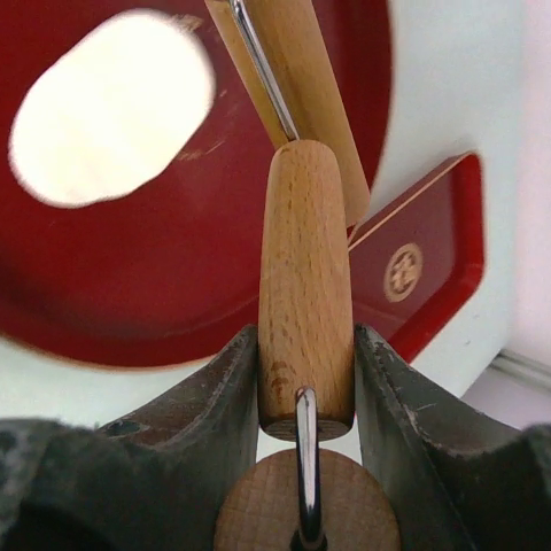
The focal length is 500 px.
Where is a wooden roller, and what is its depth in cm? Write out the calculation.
Pixel: (307, 295)
Opposite edges: (261, 290), (350, 290)
Size in the image = 350 − 261 = 89 px
Actual size ≈ 2.4 cm
Depth = focal length × actual size / size in the image = 500 × 2.4 / 89 = 13.5 cm
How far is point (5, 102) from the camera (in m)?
0.207
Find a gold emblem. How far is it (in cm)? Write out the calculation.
Pixel: (404, 266)
Opposite edges: (389, 301), (416, 245)
Size in the image = √((416 − 389)² + (301 − 245)²) = 62 px
Actual size ≈ 5.9 cm
Depth = focal length × actual size / size in the image = 500 × 5.9 / 62 = 47.6 cm
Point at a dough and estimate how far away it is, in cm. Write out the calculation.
Pixel: (114, 109)
Opposite edges: (32, 193), (191, 33)
Size in the image = √((191 − 32)² + (193 − 33)²) = 226 px
Actual size ≈ 11.3 cm
Depth = focal length × actual size / size in the image = 500 × 11.3 / 226 = 25.0 cm
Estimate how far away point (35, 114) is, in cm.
21.6
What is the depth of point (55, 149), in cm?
22.6
